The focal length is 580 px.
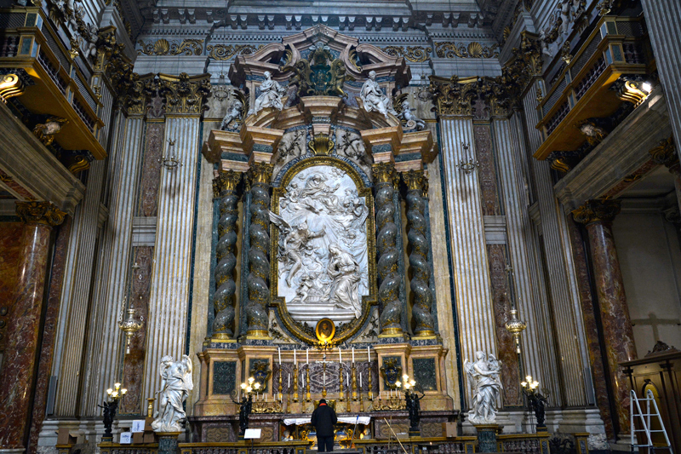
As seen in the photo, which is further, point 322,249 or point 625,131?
point 322,249

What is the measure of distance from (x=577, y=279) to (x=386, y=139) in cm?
530

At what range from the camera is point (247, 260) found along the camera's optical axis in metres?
13.1

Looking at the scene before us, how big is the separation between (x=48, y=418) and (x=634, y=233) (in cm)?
1203

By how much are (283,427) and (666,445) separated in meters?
6.76

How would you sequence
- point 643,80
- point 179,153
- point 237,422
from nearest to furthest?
point 643,80
point 237,422
point 179,153

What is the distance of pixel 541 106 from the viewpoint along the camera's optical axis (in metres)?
12.0

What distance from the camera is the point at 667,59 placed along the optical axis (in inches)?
318

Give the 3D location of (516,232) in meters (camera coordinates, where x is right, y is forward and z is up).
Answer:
(4.11, 13.60, -0.12)

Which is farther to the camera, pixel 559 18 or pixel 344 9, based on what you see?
pixel 344 9

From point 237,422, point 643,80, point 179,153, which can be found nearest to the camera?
point 643,80

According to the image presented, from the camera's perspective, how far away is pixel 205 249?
13445 mm

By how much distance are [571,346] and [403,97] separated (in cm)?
704

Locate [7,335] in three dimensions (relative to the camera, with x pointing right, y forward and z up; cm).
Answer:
(-582, 1017, -189)

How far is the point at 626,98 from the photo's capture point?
30.2 ft

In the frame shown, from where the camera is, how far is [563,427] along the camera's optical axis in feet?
36.3

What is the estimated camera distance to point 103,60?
12930 millimetres

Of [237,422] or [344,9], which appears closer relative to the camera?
[237,422]

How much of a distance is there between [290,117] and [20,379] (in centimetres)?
803

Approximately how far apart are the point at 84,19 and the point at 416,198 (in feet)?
27.1

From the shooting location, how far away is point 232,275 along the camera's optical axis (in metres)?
13.1

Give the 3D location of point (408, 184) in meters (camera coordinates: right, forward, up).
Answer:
(1.60, 13.80, 1.01)

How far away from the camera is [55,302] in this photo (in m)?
10.9
